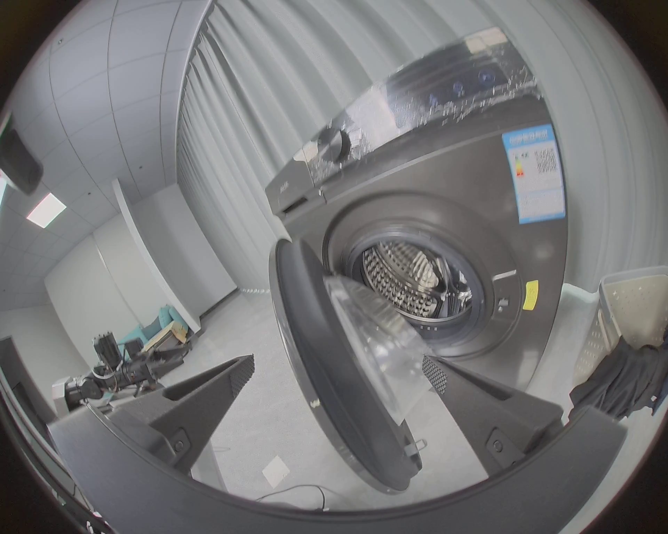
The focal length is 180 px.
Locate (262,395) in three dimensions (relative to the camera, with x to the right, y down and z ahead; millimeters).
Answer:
(-418, 754, 881)

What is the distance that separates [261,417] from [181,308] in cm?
234.3

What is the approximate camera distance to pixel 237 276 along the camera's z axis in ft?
10.343

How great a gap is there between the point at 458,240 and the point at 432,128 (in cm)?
16.4

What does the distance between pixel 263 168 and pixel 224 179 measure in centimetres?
80.9

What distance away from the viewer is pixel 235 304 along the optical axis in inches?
114.14

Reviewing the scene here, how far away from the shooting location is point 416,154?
8.13 inches

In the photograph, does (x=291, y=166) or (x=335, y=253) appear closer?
(x=291, y=166)

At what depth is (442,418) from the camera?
434 mm

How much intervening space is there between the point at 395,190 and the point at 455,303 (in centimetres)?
51.1

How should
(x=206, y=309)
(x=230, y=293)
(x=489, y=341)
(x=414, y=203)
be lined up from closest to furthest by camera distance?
(x=414, y=203) → (x=489, y=341) → (x=206, y=309) → (x=230, y=293)

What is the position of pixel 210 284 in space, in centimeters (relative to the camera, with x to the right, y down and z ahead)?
(-248.6, 34.6, 321.3)

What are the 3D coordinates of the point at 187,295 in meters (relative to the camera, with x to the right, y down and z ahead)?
(-2.821, 0.544, 2.875)

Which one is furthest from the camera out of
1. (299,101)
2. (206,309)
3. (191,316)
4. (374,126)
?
(206,309)

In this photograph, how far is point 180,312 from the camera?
6.991 ft

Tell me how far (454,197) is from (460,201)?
1.0 centimetres

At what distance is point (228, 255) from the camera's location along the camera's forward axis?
2874mm

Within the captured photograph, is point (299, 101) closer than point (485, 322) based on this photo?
No

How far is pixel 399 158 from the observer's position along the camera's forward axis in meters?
0.224

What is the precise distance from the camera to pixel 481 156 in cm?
15.8

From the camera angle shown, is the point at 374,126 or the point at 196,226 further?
the point at 196,226

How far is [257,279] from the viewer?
8.266ft

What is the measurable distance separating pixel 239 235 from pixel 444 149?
2.350 meters
